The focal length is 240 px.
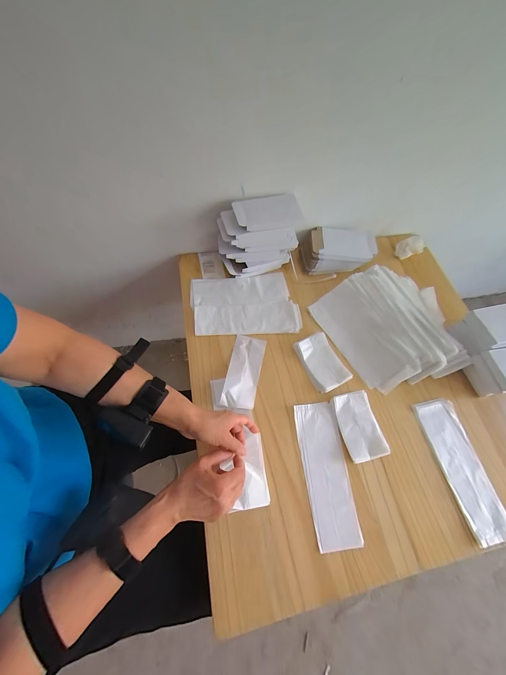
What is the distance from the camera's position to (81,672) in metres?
0.626

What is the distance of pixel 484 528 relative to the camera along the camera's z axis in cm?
43.5

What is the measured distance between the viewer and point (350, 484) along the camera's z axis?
1.507ft

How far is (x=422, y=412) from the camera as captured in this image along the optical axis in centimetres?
52.7

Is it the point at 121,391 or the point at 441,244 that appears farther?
the point at 441,244

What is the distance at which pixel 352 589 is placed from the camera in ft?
1.276

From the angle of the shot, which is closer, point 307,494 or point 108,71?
point 108,71

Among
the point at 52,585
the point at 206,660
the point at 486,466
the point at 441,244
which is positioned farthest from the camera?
the point at 441,244

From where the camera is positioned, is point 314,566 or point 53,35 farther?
point 314,566

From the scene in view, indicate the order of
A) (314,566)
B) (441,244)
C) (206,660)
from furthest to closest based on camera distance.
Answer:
(441,244) > (206,660) > (314,566)

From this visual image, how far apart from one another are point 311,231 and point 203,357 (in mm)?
451

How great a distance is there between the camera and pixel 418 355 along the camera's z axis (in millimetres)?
527

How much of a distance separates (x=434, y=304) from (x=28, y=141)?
35.87 inches

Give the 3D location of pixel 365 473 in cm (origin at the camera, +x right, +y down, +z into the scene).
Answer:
(21.7, 26.3, 46.9)

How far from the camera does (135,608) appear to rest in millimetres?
418

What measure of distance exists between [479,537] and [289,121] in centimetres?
74.9

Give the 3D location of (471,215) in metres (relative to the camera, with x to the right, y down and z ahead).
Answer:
(0.694, -0.387, 0.770)

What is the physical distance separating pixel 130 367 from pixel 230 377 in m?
0.226

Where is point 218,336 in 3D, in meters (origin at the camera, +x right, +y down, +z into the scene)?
(-0.082, -0.003, 0.576)

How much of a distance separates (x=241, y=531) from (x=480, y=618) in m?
0.918

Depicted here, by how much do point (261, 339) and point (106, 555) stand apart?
0.433 metres

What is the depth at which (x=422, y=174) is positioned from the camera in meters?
0.607

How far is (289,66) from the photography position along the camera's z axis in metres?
0.222
